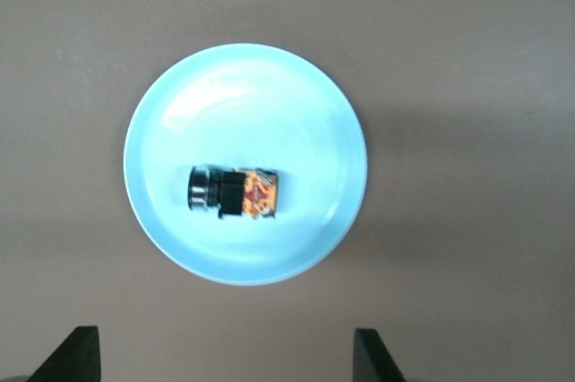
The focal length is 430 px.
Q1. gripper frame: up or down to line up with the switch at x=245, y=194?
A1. Move up.

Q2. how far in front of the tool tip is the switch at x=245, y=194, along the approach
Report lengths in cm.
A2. Approximately 16.1 centimeters.

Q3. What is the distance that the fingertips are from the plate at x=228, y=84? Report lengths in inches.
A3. Something like 8.5 inches.

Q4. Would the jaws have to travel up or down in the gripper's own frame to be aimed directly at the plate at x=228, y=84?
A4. Move the gripper up.

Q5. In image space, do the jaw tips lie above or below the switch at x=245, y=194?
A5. In the picture, the jaw tips are below the switch at x=245, y=194.

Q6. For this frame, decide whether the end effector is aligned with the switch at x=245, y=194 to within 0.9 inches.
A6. No.

